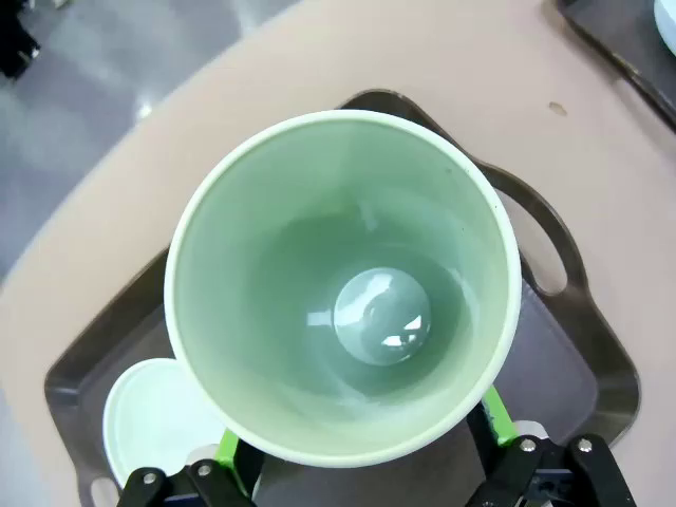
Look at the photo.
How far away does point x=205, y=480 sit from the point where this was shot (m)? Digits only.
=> 0.085
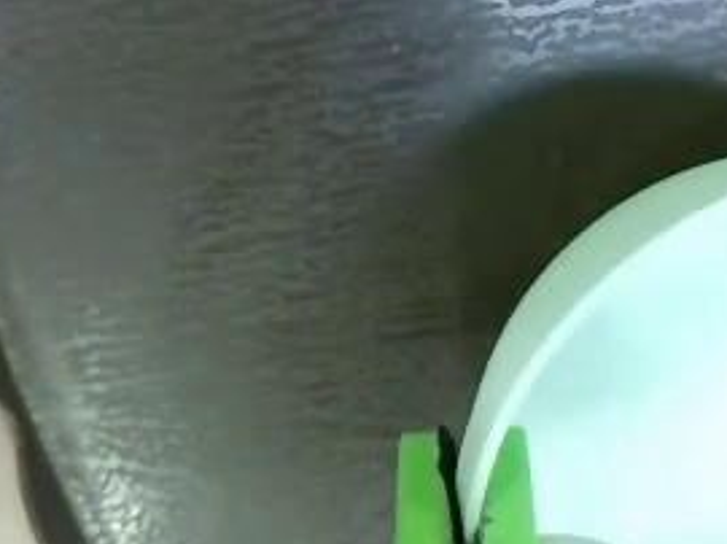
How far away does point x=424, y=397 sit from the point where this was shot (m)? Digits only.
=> 0.193
